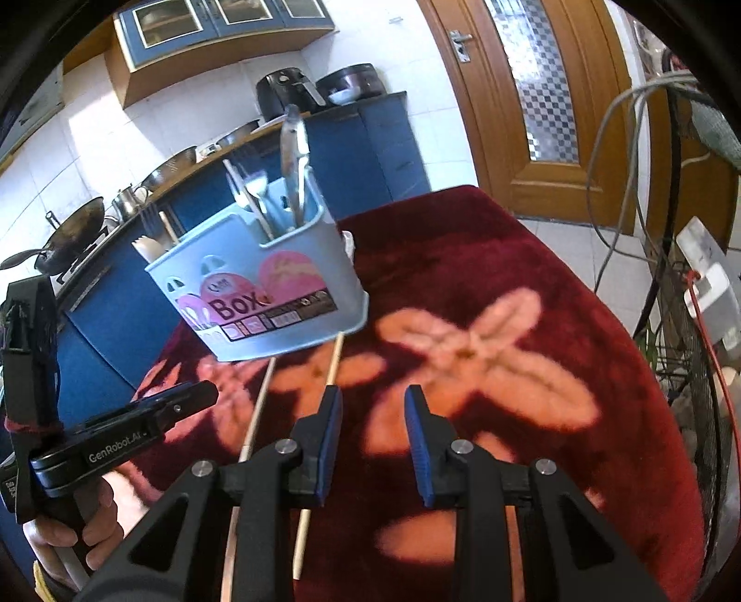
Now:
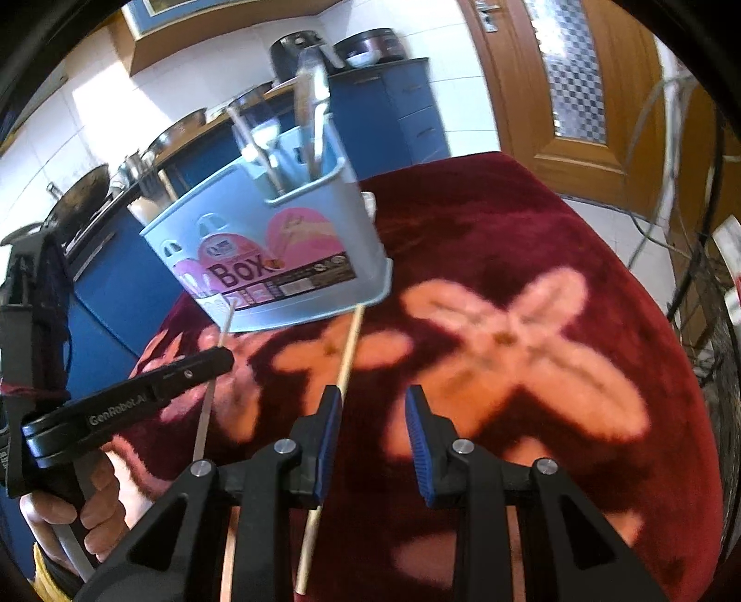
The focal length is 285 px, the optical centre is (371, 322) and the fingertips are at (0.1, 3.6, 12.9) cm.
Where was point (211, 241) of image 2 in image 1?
[212, 278]
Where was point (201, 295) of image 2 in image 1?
[200, 327]
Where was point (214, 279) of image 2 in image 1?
[213, 312]
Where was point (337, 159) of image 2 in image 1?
[318, 207]
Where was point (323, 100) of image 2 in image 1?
[305, 154]
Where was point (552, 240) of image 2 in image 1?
[512, 265]
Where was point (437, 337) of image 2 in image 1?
[406, 357]
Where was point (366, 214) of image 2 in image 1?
[345, 254]
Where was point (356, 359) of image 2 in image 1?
[339, 378]
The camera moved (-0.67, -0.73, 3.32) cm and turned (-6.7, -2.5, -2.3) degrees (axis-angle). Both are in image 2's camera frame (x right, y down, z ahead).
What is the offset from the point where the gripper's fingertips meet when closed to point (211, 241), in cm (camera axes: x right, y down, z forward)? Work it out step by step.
In image 1: (212, 278)
Lens distortion: significant, but it mostly cancels in the depth
Without the rotation = (212, 278) rotated by (6.7, 2.5, 2.3) degrees = (227, 238)
Parallax in x = 227 - 211 = 16 px
Pixels from centre = 227 - 371 = -144 px
Depth = (focal length * move right - pixels from centre * move ahead) / parallax = (285 * (-0.67) - (-144) * 3.32) / 16 = (-190.95 - (-478.08)) / 16 = 287.13 / 16 = 17.9 cm
Right of the camera ≈ -11.7 cm
Down from the camera ≈ -5.9 cm
Offset = (right, down, depth) - fingertips = (-11.7, -5.9, 17.9) - (0.1, 3.6, 12.9) = (-11.8, -9.5, 5.0) cm
Would the fingertips close on that exact spot? no
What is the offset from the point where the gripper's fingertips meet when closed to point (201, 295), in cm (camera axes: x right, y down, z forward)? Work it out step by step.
In image 1: (200, 327)
Lens distortion: too large to triangulate
Depth by eye ≈ 23.6 cm
Right of the camera ≈ -16.2 cm
Down from the camera ≈ -2.6 cm
Offset = (right, down, depth) - fingertips = (-16.2, -2.6, 23.6) - (0.1, 3.6, 12.9) = (-16.3, -6.2, 10.7) cm
Would the fingertips close on that exact spot? no
